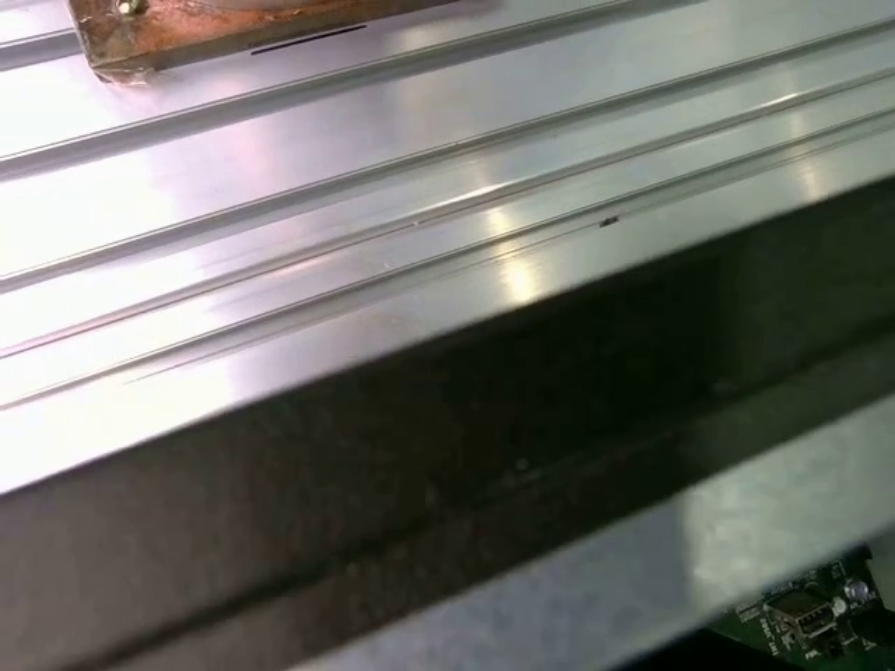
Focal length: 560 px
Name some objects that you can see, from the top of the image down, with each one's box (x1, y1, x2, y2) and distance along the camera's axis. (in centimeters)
1. copper metal plate: [70, 0, 453, 80], 18.9 cm
2. green circuit board: [712, 552, 895, 671], 17.2 cm

